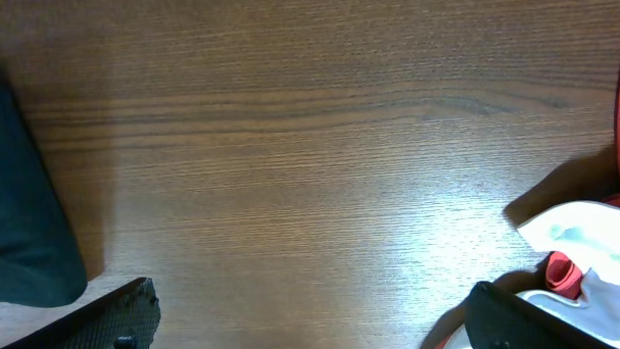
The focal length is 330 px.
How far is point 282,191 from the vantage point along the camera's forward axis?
256mm

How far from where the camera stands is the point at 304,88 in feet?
0.759

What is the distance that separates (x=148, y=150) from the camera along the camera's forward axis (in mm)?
248

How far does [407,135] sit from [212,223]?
0.542ft

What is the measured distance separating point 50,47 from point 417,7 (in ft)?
0.817

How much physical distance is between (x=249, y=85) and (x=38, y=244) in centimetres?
21.4

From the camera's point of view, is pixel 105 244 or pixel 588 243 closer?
pixel 588 243

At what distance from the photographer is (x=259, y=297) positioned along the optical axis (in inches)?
11.34

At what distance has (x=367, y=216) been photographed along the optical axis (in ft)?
0.856

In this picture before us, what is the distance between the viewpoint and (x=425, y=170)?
248mm

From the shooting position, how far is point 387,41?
8.68 inches

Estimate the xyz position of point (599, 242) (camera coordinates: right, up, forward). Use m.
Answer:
(0.209, -0.049, 0.236)

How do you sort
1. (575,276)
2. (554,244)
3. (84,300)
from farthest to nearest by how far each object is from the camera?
(84,300), (575,276), (554,244)

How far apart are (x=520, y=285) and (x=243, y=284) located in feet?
0.774

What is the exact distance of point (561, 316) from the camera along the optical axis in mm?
258

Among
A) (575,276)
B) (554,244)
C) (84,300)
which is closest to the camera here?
(554,244)

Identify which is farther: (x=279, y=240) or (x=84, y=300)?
(x=84, y=300)

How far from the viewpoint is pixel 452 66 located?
0.224 m

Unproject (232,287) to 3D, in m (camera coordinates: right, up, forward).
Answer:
(-0.067, -0.097, 0.285)

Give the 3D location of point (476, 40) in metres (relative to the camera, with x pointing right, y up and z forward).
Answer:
(0.111, 0.090, 0.219)

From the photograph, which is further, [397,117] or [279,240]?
[279,240]

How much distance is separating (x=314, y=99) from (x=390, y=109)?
0.055 meters
